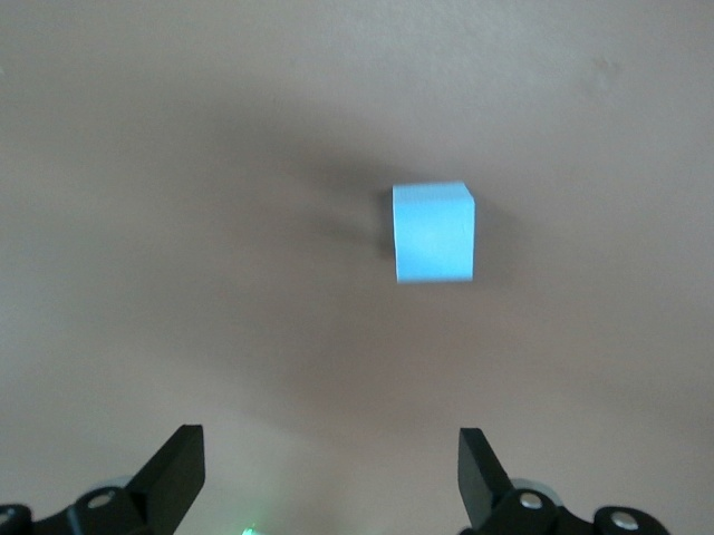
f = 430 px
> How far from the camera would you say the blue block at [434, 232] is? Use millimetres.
Depth: 317 mm.
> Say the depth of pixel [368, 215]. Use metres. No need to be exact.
Pixel [368, 215] sits about 0.38 m away.
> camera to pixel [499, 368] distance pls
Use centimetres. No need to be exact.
It's roughly 44 cm from the lens.
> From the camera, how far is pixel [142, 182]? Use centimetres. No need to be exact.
38 cm or so.
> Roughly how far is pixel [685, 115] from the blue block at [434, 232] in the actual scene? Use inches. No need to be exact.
8 in or so.
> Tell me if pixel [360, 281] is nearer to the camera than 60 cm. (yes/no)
Yes
